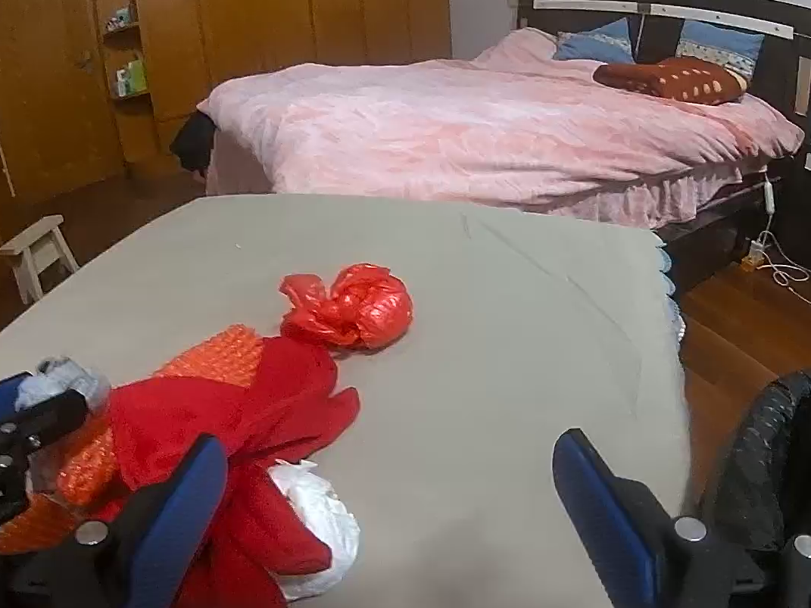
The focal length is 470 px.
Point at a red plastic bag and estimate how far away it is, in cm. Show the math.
Location: (366, 309)
Edge pixels: (293, 306), (412, 306)
Size in the image = 412 − 293 = 119 px
True size ≈ 7.3 cm
Depth = focal length × true size ÷ size in the image = 470 × 7.3 ÷ 119 = 28.8 cm
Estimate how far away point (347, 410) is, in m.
0.241
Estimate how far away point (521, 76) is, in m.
1.540
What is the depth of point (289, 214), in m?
0.501
